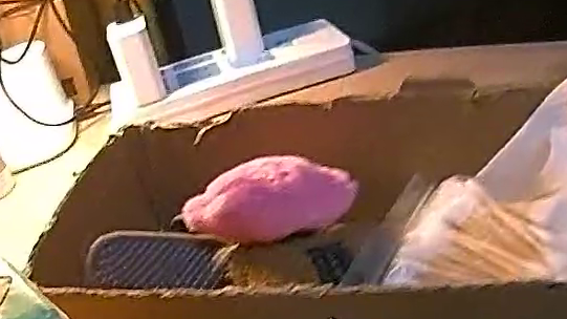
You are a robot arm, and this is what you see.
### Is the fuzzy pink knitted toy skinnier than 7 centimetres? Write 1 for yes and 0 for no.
1

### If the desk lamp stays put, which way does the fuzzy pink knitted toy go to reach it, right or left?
left

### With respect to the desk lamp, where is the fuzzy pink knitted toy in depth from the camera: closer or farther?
closer

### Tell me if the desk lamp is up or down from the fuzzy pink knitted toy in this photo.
up

